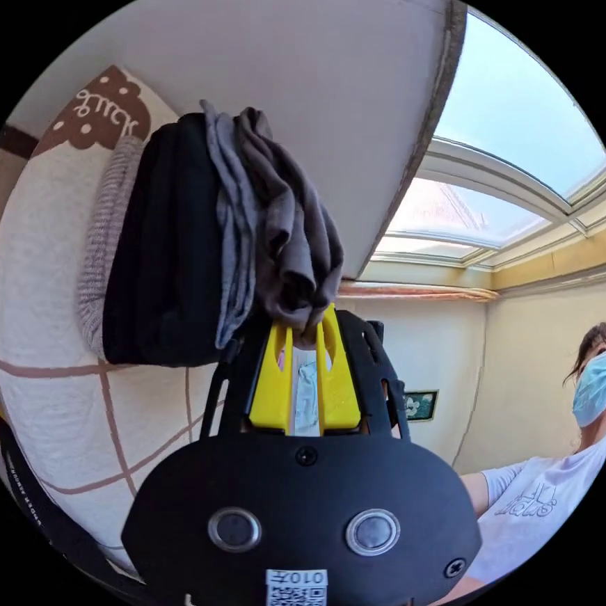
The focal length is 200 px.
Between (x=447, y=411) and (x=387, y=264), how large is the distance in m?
2.136

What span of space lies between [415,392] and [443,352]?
2.035 ft

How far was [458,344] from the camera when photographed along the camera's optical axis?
2.041 m

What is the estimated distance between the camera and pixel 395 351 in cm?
221.8

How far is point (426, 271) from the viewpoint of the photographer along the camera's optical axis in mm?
2189

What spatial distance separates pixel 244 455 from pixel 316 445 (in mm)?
21

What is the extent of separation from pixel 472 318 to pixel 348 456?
3.000 meters

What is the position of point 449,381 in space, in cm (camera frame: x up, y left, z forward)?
(-100.9, -192.2, 200.7)

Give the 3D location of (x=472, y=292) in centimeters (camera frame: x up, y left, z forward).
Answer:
(14.2, -217.6, 195.1)

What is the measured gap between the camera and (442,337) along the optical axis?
2.102 m

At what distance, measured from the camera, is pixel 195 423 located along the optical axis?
0.984 feet

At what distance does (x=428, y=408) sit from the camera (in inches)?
79.74

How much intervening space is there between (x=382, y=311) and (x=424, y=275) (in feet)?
2.393

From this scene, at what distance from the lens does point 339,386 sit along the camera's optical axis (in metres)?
0.074

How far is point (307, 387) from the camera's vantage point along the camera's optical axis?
1.951 metres

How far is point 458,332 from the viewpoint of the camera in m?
2.056

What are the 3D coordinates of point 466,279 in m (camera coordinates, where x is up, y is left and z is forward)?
(0.320, -2.169, 2.055)
